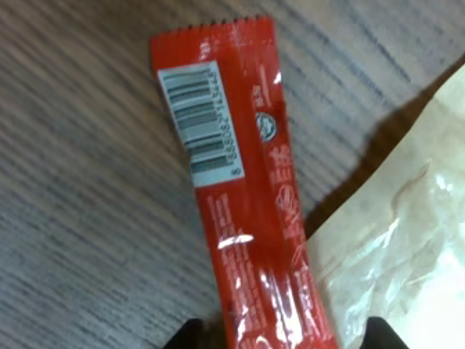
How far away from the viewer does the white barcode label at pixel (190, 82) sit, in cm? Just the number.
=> 11.4
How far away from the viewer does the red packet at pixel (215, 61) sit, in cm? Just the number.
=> 11.3
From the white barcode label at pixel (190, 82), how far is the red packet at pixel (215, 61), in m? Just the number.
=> 0.008
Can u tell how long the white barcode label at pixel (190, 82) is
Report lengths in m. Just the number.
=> 0.030
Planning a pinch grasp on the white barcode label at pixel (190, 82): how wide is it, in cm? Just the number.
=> 1.4
